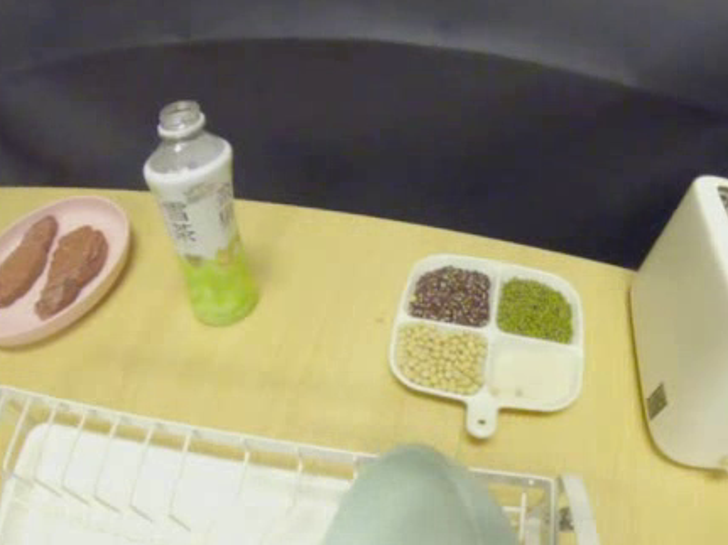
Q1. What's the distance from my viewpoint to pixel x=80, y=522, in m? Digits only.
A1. 0.34

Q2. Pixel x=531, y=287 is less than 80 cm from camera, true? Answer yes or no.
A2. yes

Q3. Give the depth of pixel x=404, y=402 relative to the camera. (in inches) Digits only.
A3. 17

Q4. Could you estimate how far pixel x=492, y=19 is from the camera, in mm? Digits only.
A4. 463

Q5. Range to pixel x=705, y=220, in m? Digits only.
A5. 0.37

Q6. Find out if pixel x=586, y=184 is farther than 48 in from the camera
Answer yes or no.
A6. no

